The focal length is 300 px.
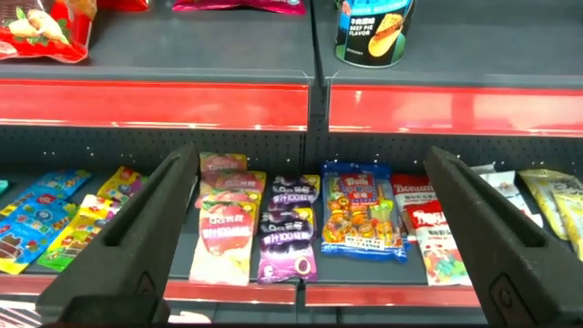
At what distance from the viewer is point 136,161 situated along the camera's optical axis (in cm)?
76.6

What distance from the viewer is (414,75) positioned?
255mm

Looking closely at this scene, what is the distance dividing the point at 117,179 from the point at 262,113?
0.630m

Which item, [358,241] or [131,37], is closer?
[131,37]

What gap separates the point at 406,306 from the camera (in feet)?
1.916

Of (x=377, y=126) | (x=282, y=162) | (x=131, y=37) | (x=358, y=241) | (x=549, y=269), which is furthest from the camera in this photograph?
(x=282, y=162)

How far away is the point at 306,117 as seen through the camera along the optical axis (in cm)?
25.6

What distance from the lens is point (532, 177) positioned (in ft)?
2.364

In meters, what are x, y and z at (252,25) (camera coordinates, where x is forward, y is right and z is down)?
(0.347, -0.046, -0.168)

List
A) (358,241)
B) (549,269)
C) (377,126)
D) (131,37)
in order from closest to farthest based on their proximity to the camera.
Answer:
(549,269) → (377,126) → (131,37) → (358,241)

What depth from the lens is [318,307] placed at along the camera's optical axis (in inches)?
22.61

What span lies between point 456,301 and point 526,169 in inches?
16.58

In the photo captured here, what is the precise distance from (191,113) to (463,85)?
23.0cm

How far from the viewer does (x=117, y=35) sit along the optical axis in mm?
320

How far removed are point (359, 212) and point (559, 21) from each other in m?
0.413

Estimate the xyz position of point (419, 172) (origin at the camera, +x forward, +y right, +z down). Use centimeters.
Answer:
(73.8, 31.3, 0.9)

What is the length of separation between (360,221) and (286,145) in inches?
9.55

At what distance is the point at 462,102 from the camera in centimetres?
25.1

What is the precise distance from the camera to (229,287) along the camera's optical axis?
0.550 m

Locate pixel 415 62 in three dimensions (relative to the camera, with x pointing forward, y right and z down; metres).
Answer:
(0.280, 0.116, -0.100)

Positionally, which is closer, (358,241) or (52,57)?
(52,57)

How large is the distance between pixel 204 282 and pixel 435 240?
444 millimetres

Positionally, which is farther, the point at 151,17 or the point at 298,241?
the point at 298,241
